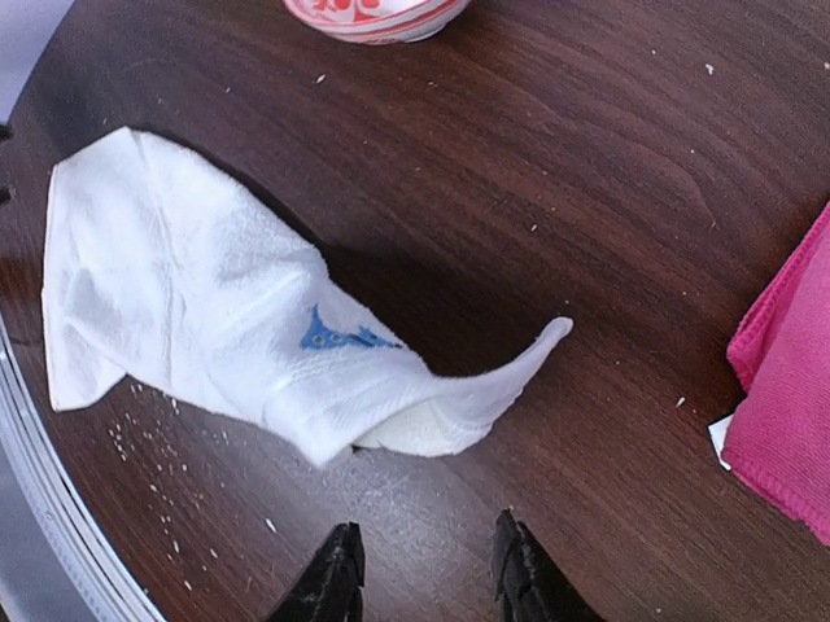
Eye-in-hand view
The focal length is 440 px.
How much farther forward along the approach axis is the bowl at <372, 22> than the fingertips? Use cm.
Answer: 14.2 centimeters
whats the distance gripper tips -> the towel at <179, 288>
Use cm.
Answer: 23.8 centimeters
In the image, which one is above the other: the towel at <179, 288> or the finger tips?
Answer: the towel at <179, 288>
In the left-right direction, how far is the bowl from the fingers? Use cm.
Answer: left: 2.4 centimeters
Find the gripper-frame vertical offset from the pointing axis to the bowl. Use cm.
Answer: up: 13.7 centimeters
